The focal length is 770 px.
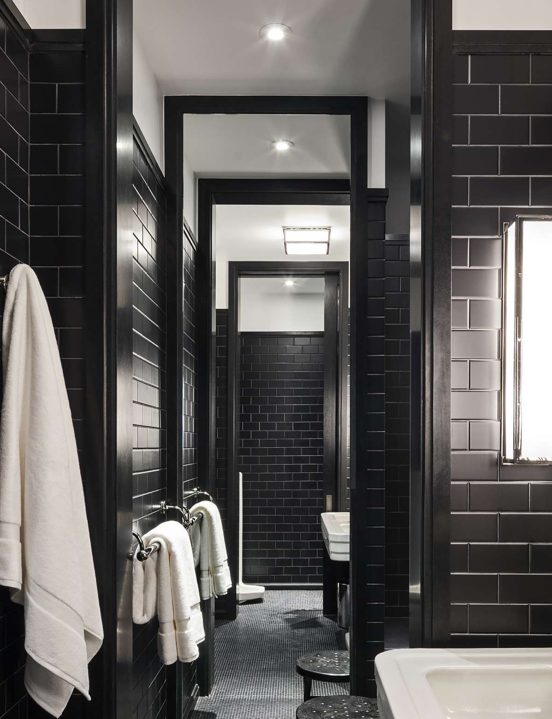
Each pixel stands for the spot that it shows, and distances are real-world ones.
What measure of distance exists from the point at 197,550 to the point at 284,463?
2.32 m

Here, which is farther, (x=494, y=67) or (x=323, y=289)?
(x=323, y=289)

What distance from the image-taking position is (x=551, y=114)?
190 centimetres

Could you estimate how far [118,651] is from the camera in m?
1.87

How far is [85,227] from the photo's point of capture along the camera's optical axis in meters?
1.91

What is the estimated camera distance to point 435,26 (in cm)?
189

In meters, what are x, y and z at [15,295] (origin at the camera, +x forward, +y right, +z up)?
(1.68, -0.55, 0.13)

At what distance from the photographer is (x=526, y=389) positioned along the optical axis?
69.2 inches

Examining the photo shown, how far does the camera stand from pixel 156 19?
2582 mm

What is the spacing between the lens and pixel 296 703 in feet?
11.4

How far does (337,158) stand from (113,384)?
6.55 ft

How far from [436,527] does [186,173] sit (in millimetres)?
2114

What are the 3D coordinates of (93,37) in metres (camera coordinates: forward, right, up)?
(1.93, -0.44, 0.77)

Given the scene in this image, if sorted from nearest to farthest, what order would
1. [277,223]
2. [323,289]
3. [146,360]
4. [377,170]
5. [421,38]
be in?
[421,38] → [146,360] → [377,170] → [277,223] → [323,289]

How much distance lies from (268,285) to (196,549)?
2.04 metres

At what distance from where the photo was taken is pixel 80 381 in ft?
6.18

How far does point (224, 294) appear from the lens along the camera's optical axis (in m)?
4.42

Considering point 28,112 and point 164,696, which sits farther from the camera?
point 164,696

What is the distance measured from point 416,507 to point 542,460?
33 centimetres

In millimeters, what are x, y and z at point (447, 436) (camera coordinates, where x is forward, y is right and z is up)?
(1828, 411, -184)

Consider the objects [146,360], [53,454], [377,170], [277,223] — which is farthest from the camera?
[277,223]

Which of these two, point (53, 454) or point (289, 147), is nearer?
point (53, 454)

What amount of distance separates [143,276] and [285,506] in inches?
125
